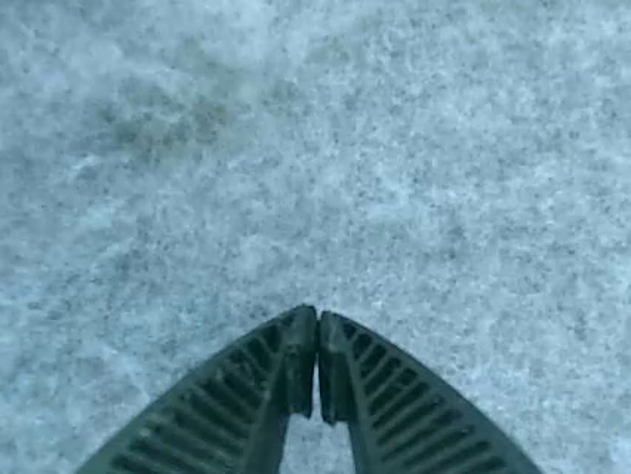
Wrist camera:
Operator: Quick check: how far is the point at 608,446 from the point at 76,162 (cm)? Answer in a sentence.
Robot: A straight line from the point at 608,446 to the point at 76,162 would be 12.3 cm long.
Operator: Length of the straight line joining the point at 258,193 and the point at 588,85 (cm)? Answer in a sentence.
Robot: The point at 258,193 and the point at 588,85 sit about 7.3 cm from each other.
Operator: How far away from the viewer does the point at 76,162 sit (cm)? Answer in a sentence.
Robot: The depth of the point at 76,162 is 14.5 cm.
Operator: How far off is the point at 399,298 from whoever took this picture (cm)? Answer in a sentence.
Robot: From the viewpoint of this photo, the point at 399,298 is 13.6 cm away.
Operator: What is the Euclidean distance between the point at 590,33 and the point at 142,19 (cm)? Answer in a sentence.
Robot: The distance separating the point at 590,33 and the point at 142,19 is roughly 9.7 cm.
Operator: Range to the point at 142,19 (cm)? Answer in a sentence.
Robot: Judging by eye, the point at 142,19 is 14.7 cm from the camera.
